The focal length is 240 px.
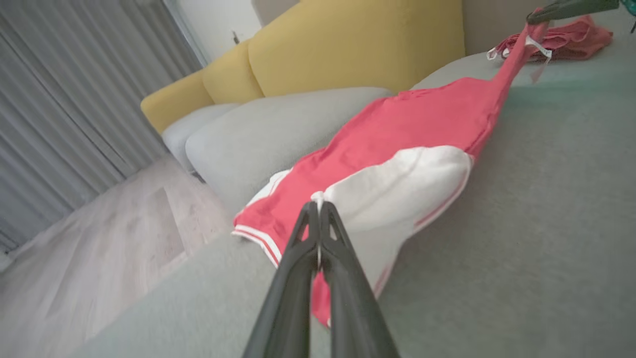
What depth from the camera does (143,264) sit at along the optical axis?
112.4cm

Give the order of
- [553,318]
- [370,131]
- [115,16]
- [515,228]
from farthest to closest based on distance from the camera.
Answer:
[115,16]
[370,131]
[515,228]
[553,318]

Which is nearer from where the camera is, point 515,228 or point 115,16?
point 515,228

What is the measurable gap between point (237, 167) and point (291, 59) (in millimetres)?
720

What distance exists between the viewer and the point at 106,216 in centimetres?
199.7

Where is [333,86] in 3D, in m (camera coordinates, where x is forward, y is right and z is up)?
(0.985, 0.062, 0.420)

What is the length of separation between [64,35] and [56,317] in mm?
2889

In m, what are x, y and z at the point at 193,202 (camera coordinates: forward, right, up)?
(1.470, -0.760, -0.082)

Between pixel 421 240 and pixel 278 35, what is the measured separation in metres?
1.189

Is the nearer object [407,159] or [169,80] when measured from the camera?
[407,159]

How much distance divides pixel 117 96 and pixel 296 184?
3.417 meters

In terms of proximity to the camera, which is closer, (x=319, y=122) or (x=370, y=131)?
(x=370, y=131)

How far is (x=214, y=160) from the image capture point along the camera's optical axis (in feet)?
2.589

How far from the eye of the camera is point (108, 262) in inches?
50.52

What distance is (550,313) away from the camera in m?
0.136

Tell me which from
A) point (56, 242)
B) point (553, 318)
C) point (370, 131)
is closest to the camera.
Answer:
point (553, 318)

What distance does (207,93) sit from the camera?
2.400 metres

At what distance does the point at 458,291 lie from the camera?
16.4 centimetres

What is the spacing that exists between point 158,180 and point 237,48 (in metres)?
1.442

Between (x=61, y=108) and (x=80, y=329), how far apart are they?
108.55 inches

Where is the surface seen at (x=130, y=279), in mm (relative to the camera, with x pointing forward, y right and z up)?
(1060, -845, -408)

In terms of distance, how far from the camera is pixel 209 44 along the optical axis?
8.188 ft

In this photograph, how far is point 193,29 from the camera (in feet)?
8.451
